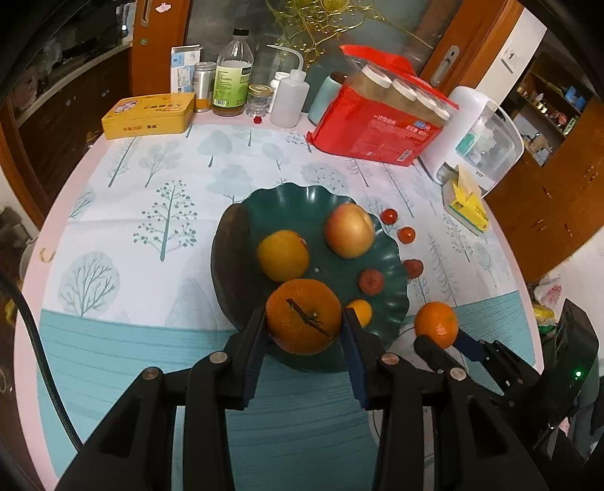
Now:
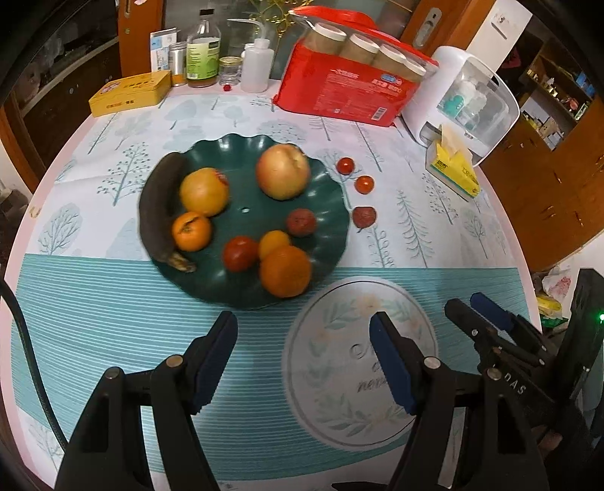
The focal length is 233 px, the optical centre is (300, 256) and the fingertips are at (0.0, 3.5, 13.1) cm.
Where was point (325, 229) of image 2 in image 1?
[391, 286]
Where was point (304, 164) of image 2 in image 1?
[370, 224]
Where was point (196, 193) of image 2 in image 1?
[279, 260]
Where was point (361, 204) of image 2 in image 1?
[408, 255]
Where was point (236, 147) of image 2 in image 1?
[295, 198]
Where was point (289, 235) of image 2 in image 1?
[360, 294]
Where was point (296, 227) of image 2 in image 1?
[370, 288]
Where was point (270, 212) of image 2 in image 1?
[340, 271]
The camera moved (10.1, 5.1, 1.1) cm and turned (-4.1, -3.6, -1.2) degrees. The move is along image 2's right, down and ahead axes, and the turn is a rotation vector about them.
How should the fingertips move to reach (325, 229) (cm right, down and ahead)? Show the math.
In image 1: (391, 286)
Lens distortion: small
Corrected for the turn = (391, 286) rotated by (4.1, 3.6, 1.2) degrees = (407, 272)
Parallax in x = 407 - 325 = 82 px
Pixels from centre = 407 - 300 = 107 px
Depth = (focal length * move right - pixels from centre * move ahead) / parallax = (233 * 10.1 - 107 * 1.1) / 82 = (2353.3 - 117.7) / 82 = 2235.6 / 82 = 27.3 cm
Right of the camera = (x - centre x) * depth / focal length = (325 - 300) * 27.3 / 233 = 2.9 cm
Down from the camera = (y - centre y) * depth / focal length = (229 - 256) * 27.3 / 233 = -3.2 cm
Offset = (right, down, depth) - fingertips = (2.9, -3.2, 27.3) - (0.0, 3.5, 13.1) = (2.9, -6.7, 14.2) cm
If I closed now, would that point be between the fingertips? no
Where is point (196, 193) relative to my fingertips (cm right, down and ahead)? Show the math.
In image 1: (279, 260)
Lens distortion: too large to triangulate
Depth ≈ 20.7 cm
Right of the camera ≈ -10.3 cm
Down from the camera ≈ -6.2 cm
Offset = (right, down, depth) - fingertips = (-10.3, -6.2, 20.7) - (0.0, 3.5, 13.1) = (-10.3, -9.7, 7.6) cm
If I closed now, would that point be between the fingertips? no
